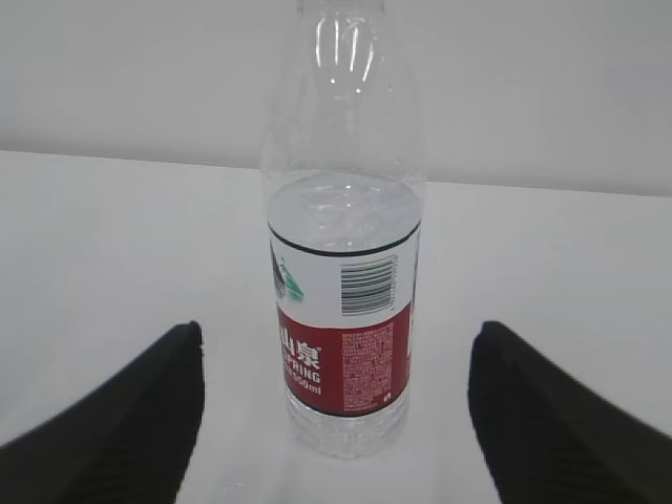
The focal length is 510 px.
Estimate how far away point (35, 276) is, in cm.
38.5
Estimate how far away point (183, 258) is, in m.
0.399
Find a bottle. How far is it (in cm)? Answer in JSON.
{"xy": [343, 149], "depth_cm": 51.2}
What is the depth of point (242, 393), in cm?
28.9
